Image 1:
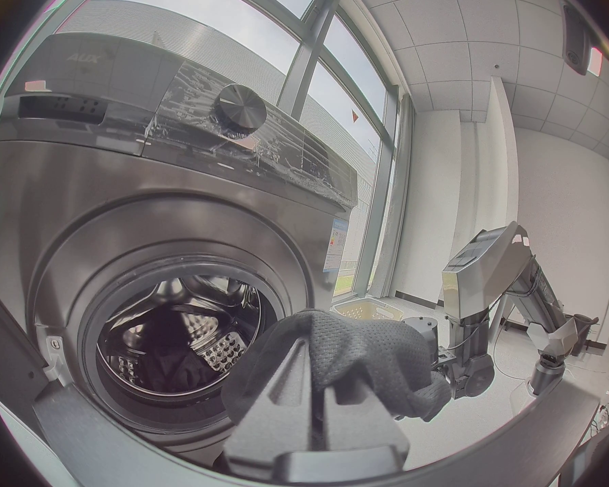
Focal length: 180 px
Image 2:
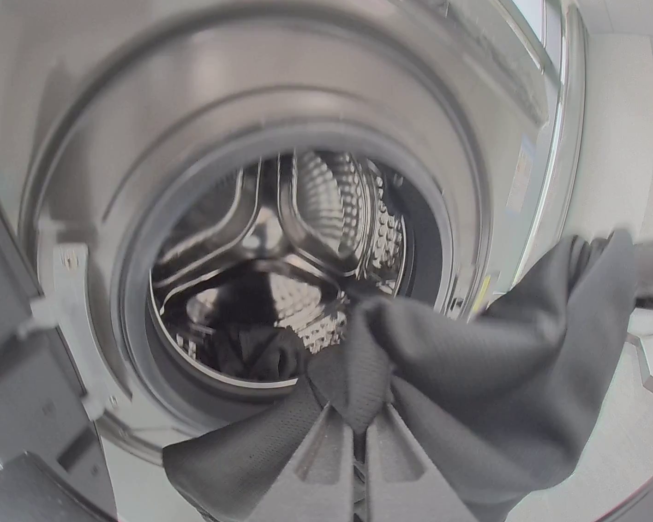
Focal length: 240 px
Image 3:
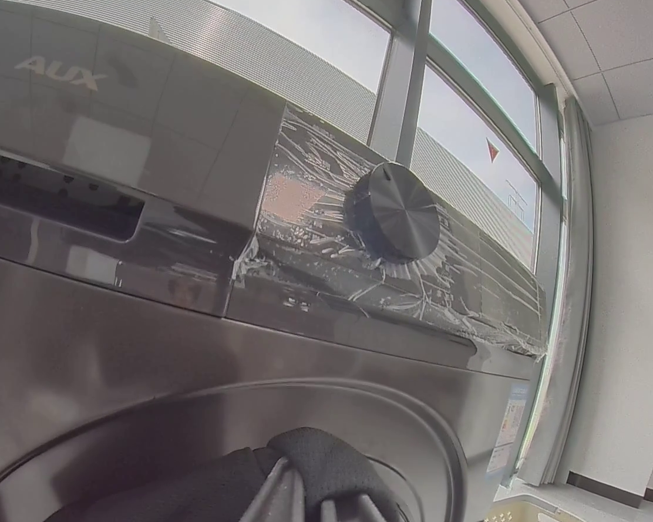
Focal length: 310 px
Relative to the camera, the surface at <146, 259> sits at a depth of 0.4 ft.
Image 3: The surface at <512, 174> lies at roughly 5.6 ft from the camera.
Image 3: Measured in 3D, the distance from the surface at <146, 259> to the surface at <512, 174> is 6.8 ft.
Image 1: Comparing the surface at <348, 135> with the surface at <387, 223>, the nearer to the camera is the surface at <348, 135>.
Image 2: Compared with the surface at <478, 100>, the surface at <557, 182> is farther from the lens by 3.9 ft.
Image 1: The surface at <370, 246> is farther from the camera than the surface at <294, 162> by 6.1 ft.
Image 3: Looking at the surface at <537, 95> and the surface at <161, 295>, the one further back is the surface at <537, 95>.
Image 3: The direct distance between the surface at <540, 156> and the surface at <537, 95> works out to 1.9 ft.
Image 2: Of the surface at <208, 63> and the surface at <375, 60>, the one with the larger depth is the surface at <375, 60>.
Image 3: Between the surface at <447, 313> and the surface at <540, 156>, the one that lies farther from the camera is the surface at <540, 156>.
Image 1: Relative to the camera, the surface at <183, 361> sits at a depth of 1.0 ft.
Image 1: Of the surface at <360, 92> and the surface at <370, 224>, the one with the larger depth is the surface at <370, 224>.
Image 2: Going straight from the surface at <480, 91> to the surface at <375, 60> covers 0.4 ft.
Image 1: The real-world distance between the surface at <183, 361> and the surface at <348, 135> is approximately 5.9 ft.
